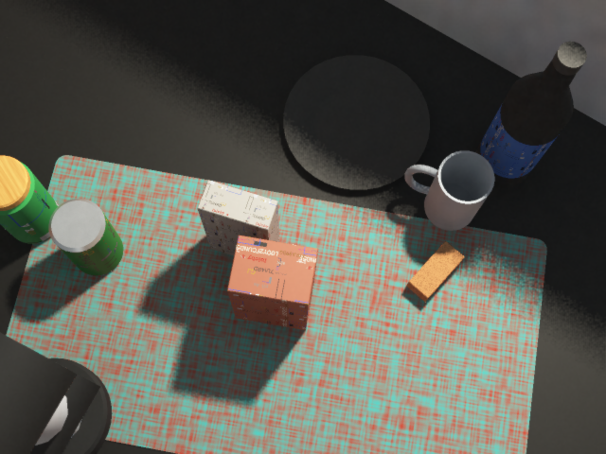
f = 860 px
How far is the box near <272, 282> from me, looking through this camera? Tell me briefly. Around 94.2 cm.
How long would a straight line from the box near <272, 282> to the plate near <356, 122> be? Tell me briefly. I'd say 32.4 cm.
What distance is the point at <422, 196> from the camera at? Tell me briefly. 114.4 cm or so.
